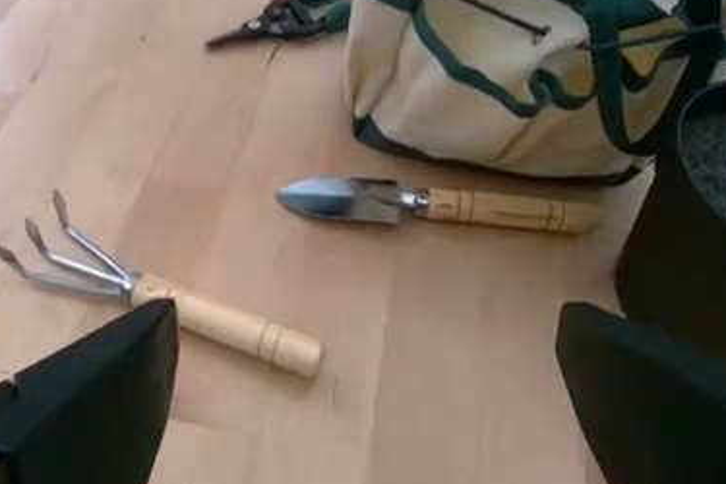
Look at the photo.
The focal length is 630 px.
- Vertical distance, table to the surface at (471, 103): 68 mm
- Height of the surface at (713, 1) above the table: 126 mm
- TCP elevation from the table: 166 mm
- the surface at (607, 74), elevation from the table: 98 mm
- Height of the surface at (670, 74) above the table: 96 mm
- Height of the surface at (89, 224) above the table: 0 mm
